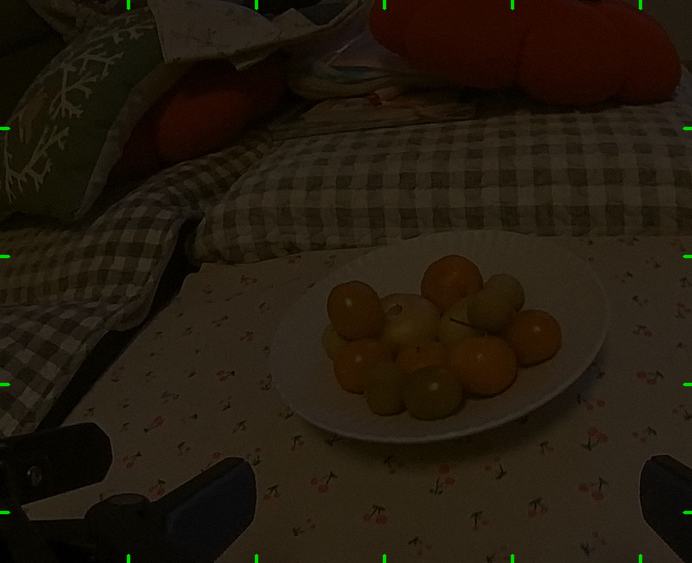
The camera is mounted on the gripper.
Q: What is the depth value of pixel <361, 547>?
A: Roughly 28.3 cm from the viewpoint.
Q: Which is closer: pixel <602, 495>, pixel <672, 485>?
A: Going with pixel <672, 485>.
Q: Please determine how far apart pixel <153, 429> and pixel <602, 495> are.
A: approx 30.6 cm
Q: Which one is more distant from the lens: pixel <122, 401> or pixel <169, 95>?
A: Pixel <169, 95> is farther.
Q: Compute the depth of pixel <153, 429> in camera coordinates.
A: Estimated at 41.0 cm.
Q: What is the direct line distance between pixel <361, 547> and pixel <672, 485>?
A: It's about 21.3 cm.
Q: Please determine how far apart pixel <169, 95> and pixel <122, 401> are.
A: Estimated: 42.1 cm.
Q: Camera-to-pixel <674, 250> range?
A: Pixel <674, 250> sits about 42.1 cm away.
